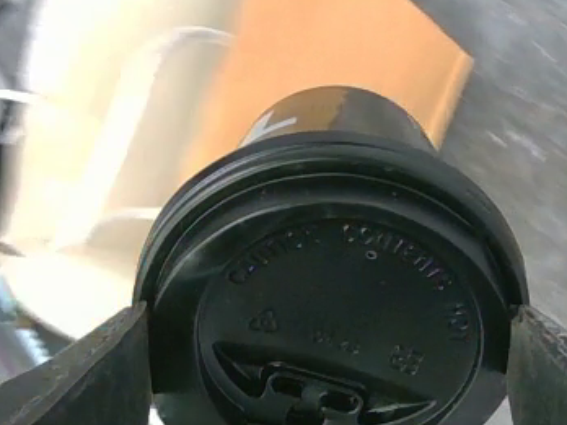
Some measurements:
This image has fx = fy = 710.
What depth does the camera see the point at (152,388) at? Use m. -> 0.149 m
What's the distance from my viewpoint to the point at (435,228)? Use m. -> 0.133 m
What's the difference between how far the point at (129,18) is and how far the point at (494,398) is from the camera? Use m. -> 0.236 m
